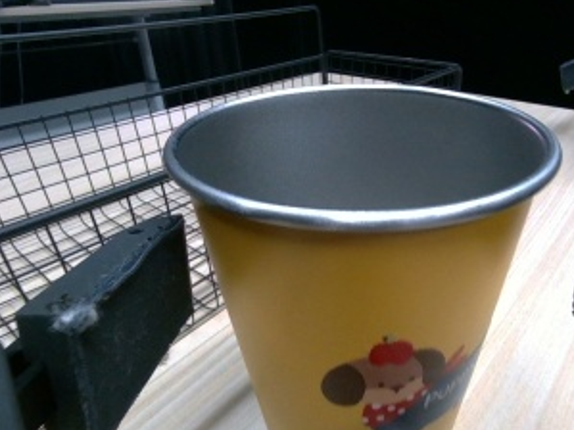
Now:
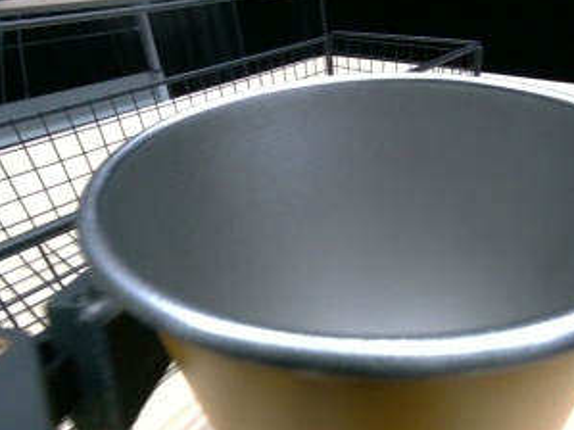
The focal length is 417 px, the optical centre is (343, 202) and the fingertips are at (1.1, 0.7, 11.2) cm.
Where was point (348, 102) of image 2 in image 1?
[339, 104]
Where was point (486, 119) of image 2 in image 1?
[443, 119]
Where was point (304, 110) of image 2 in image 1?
[306, 109]
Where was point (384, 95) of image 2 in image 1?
[367, 99]
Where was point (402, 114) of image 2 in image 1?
[382, 115]
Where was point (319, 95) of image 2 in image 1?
[318, 98]
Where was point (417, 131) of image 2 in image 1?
[393, 128]
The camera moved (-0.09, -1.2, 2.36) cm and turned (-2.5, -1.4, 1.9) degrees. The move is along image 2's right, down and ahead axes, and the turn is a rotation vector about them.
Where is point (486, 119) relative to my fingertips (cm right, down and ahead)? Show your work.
Match in image 1: (443, 119)
Lens distortion: small
Corrected for the turn = (443, 119) rotated by (2.5, 1.4, -1.9) degrees = (452, 96)
Disparity in x = 452 - 486 = -34 px
Pixels from centre = 452 - 343 = 109 px
Depth = (focal length * move right - pixels from centre * move ahead) / disparity = (417 * (-0.09) - 109 * 2.36) / (-34) = (-37.53 - 257.24) / (-34) = -294.77 / (-34) = 8.7 cm
Right of the camera = (x - centre x) * depth / focal length = (486 - 343) * 8.7 / 417 = 3.0 cm
Down from the camera = (y - centre y) * depth / focal length = (119 - 202) * 8.7 / 417 = -1.7 cm
Offset = (right, down, depth) - fingertips = (3.0, -1.7, 8.7) - (1.1, 0.7, 11.2) = (1.9, -2.4, -2.5) cm
Between the fingers? no
